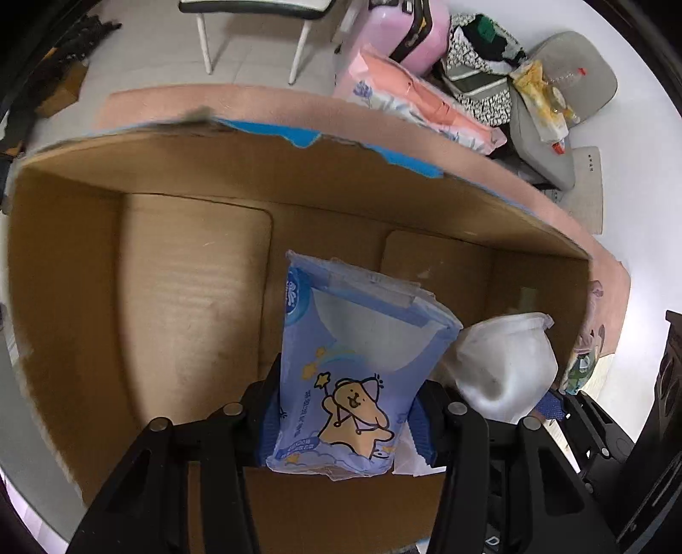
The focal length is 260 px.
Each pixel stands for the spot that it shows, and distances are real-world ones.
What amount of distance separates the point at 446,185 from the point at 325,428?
108 millimetres

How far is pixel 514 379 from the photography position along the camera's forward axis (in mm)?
114

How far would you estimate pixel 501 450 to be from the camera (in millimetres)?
63

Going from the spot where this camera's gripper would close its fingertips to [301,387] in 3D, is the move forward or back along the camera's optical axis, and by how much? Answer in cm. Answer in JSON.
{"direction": "back", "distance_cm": 3.6}

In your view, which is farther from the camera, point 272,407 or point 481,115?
point 481,115

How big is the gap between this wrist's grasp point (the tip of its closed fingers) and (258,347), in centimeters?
8.6

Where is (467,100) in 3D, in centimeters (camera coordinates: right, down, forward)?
(37.9, -57.1, 56.9)

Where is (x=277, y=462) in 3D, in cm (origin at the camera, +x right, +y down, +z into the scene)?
(-2.9, 7.6, 9.5)

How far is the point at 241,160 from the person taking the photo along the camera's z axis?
8.6 cm

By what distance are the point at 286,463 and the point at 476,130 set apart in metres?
0.884

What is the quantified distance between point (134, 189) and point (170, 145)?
96 mm

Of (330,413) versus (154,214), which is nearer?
(330,413)

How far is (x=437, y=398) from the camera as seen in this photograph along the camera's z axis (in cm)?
8.8

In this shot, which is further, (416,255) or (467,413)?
(416,255)

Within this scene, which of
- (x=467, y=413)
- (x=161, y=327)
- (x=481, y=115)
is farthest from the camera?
(x=481, y=115)

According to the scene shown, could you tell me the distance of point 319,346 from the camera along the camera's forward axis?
94 mm

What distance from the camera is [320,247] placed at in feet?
0.605

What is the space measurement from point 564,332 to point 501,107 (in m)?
0.831

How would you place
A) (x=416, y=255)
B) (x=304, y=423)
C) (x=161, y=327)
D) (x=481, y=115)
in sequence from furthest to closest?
(x=481, y=115) > (x=416, y=255) > (x=161, y=327) > (x=304, y=423)

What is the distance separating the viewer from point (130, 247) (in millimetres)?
144

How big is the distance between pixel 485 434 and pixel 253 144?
11.6 centimetres

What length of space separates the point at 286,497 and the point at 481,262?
0.287 metres

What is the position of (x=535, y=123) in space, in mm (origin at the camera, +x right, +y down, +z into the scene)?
(646, -557, 560)

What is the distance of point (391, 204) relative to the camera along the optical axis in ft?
0.443

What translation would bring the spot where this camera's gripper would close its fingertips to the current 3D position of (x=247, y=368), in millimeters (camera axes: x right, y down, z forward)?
(-73, 26, 56)

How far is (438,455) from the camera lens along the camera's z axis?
67mm

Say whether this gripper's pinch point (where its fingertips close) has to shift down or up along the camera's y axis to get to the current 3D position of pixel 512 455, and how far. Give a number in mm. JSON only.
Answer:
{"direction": "down", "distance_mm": 20}
